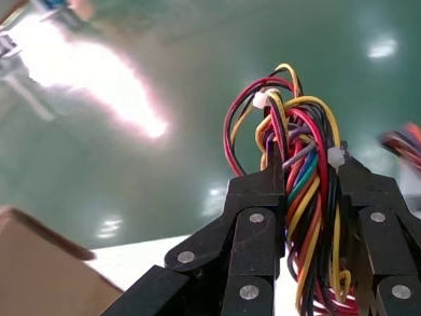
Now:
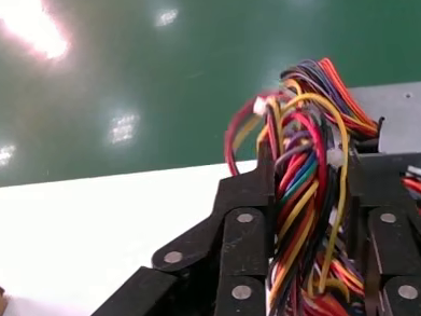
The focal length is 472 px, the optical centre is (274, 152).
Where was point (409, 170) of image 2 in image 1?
out of view
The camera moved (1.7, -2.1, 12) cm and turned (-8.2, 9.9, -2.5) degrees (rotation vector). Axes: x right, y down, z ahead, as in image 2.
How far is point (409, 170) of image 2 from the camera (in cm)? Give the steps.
Match in image 1: out of view, so can't triangulate
Depth ~ 27.8 cm
